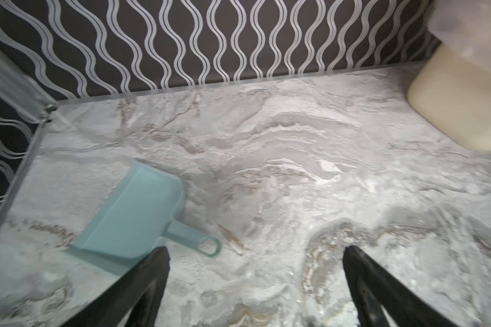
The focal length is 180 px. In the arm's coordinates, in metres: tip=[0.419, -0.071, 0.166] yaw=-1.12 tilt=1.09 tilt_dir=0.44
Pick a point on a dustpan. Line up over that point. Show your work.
Dustpan: at (131, 224)
Where the gripper would land: (252, 279)
Offset right in the picture ≈ -0.162 m
Offset up in the picture ≈ 0.060 m
Picture right, in the arm's axes = (cos(yaw), sin(yaw)) = (cos(-1.12), sin(-1.12)) = (0.436, -0.900)
Picture up, in the arm's axes = (-sin(yaw), cos(yaw)) = (0.900, 0.436)
Move = offset right × picture right + offset up × picture up = -0.162 × (0.436, -0.900) + 0.060 × (0.900, 0.436) = (-0.017, 0.172) m
Goal = tip + move = (0.419, -0.071) + (-0.017, 0.172) = (0.402, 0.101) m
Distance to move = √((-0.017)² + 0.172²) = 0.173 m
Lined up to begin with (within 0.02 m)? 0.173 ≥ 0.02, so no
